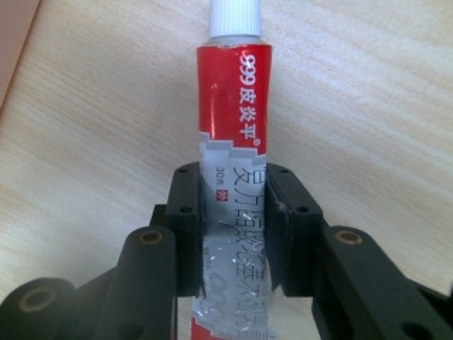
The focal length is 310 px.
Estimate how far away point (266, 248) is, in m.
0.09
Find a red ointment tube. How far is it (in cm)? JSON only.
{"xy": [234, 133], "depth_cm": 8.2}
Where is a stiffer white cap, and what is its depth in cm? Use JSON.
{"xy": [234, 17], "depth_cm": 7.9}
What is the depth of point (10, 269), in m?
0.14
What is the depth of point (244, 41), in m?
0.08
